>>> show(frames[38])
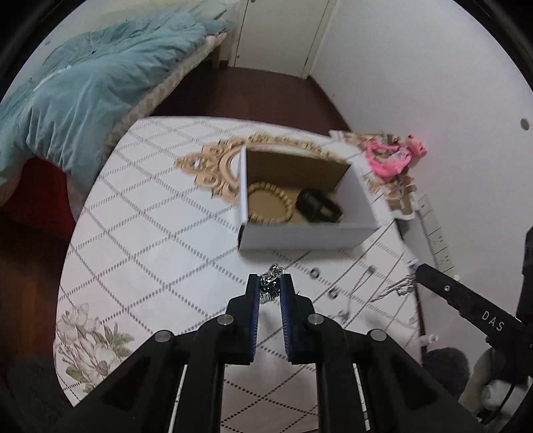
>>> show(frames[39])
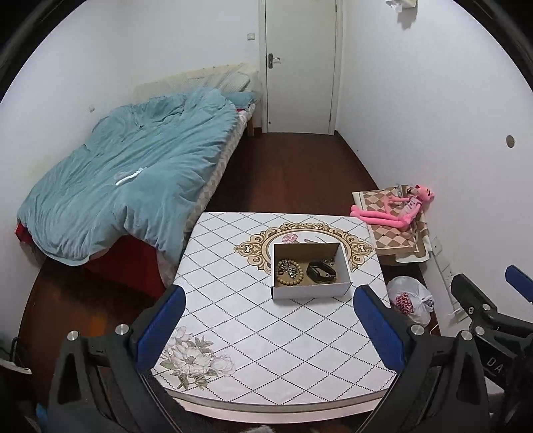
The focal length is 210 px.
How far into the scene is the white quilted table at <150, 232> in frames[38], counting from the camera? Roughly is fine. It's roughly 244 millimetres from the lens.
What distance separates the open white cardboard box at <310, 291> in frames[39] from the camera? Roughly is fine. Roughly 445 millimetres.
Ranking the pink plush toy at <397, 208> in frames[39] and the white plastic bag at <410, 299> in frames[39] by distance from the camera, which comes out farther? Probably the pink plush toy.
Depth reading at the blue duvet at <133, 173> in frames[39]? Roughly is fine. Roughly 554 millimetres from the viewpoint.
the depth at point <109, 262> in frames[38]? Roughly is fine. 208 millimetres, roughly.
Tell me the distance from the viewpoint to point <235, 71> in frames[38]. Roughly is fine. The depth is 1708 millimetres.
